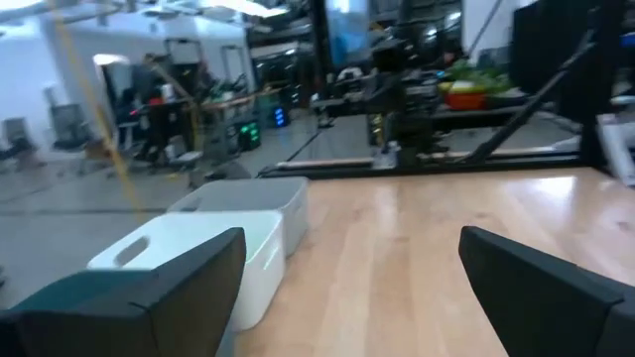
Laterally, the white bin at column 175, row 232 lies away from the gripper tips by 21.8 cm left.
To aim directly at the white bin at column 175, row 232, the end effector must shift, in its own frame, down.
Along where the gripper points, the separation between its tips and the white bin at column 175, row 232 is 30.7 cm.
